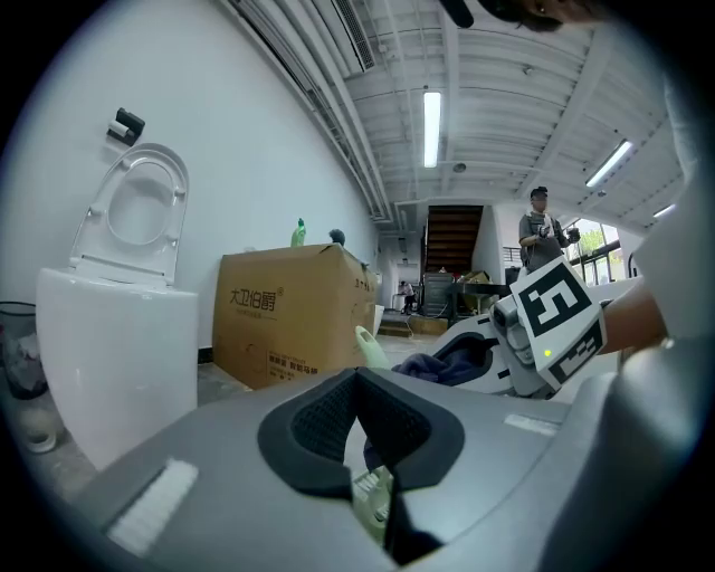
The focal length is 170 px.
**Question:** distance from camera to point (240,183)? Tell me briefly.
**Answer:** Roughly 35.2 inches from the viewpoint.

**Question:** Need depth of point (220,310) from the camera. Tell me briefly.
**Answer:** I'd say 30.4 inches.

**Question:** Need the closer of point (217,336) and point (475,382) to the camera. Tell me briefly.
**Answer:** Should be point (475,382).

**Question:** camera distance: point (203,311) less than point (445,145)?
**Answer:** Yes

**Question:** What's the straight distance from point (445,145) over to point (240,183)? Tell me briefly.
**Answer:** About 106.2 inches, straight-line.

